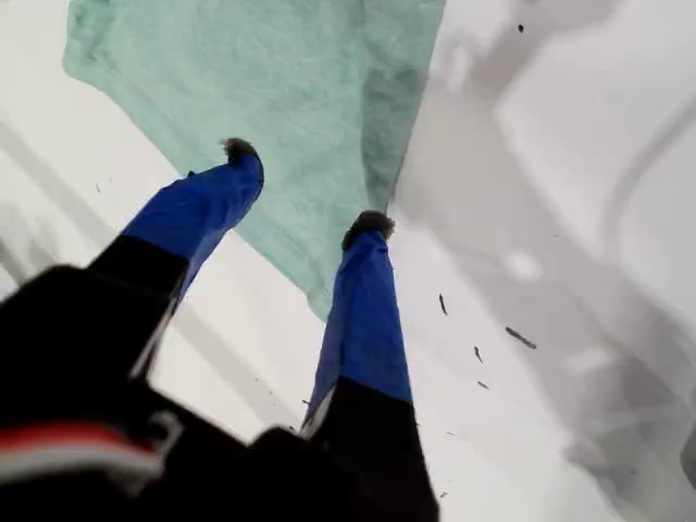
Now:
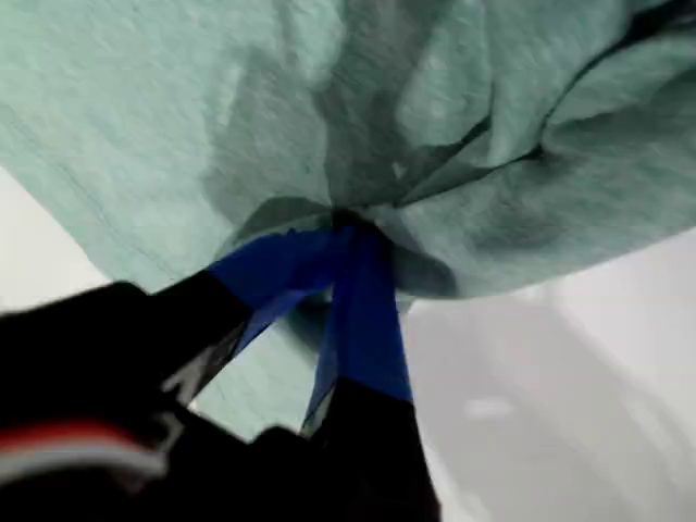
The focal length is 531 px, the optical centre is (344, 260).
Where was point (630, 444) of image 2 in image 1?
[502, 170]
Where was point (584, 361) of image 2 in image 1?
[457, 119]
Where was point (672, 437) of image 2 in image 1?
[519, 152]
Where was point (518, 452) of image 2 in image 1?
[450, 214]
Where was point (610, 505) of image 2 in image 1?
[513, 232]
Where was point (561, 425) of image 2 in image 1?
[463, 176]
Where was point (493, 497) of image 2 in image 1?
[449, 266]
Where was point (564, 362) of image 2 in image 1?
[448, 126]
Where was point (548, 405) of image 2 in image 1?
[452, 163]
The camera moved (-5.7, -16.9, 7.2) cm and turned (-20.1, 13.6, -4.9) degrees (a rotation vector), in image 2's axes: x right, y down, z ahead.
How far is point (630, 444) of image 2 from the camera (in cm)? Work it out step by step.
Match in image 1: (502, 170)
Lens distortion: small
Corrected for the turn = (502, 170) rotated by (20.1, -13.6, 4.9) degrees = (398, -24)
Parallax in y = -24 − 444 = -468 px
Pixels from centre = -24 − 260 = -284 px
Depth = (focal length × move down − pixels from centre × move ahead) / parallax = (531 × (-16.9) − (-284) × 7.2) / (-468) = (-8973.9 − (-2044.8)) / (-468) = -6929.1 / (-468) = 14.8 cm
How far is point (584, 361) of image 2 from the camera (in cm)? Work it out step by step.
Match in image 1: (457, 119)
Lens distortion: small
Corrected for the turn = (457, 119) rotated by (20.1, -13.6, 4.9) degrees = (358, -97)
Parallax in y = -97 − 361 = -458 px
Pixels from centre = -97 − 260 = -357 px
Depth = (focal length × move down − pixels from centre × move ahead) / parallax = (531 × (-16.9) − (-357) × 7.2) / (-458) = (-8973.9 − (-2570.4)) / (-458) = -6403.5 / (-458) = 14.0 cm
